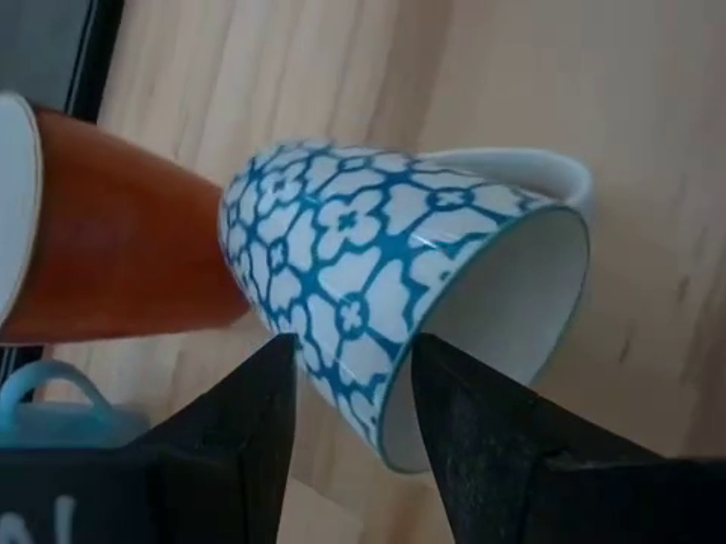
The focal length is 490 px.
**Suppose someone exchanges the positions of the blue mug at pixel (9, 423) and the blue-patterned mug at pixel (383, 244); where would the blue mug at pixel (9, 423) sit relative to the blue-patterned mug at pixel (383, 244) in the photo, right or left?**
Right

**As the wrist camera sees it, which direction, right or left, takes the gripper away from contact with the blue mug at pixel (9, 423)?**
Right

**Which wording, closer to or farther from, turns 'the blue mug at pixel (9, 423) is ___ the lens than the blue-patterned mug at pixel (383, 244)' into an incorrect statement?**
Closer to

